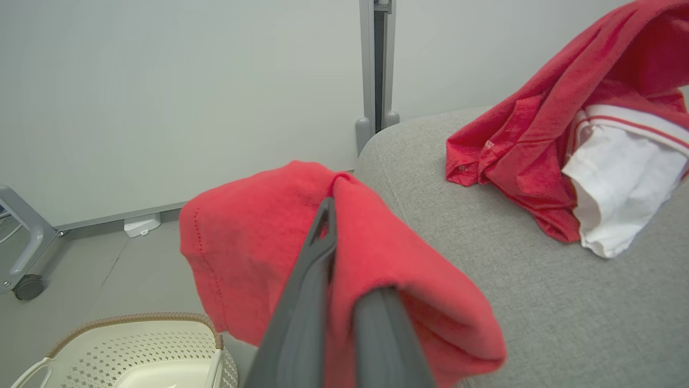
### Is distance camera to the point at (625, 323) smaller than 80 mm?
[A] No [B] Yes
[A] No

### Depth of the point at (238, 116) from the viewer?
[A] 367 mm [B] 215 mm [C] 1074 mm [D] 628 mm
[D] 628 mm

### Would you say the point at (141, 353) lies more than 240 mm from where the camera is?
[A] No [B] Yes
[B] Yes

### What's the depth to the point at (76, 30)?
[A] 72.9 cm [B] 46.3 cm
[B] 46.3 cm

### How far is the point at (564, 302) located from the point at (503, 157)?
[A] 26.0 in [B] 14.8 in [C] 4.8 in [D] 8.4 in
[C] 4.8 in

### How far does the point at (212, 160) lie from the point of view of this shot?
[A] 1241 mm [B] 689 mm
[B] 689 mm

